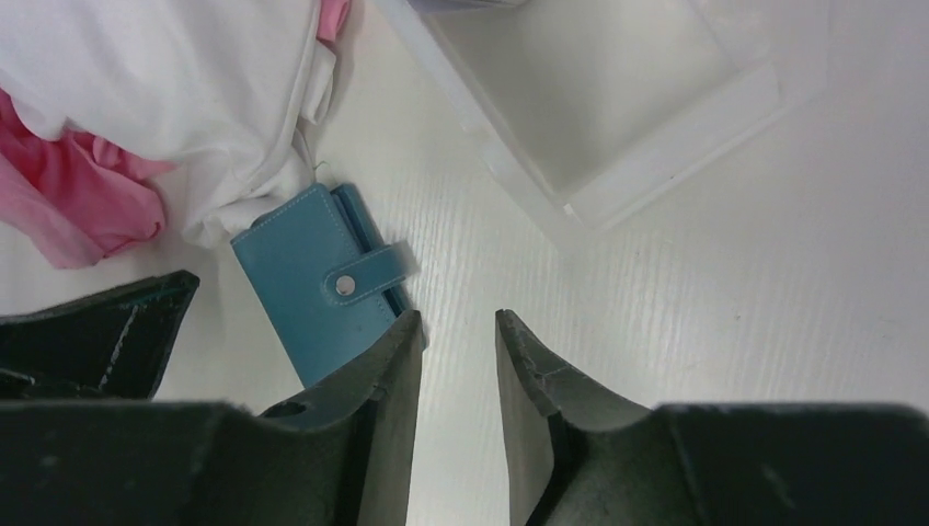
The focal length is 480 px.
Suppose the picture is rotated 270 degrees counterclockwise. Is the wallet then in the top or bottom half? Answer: Top
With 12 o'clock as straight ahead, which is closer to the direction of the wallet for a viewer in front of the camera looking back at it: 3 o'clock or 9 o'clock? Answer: 3 o'clock
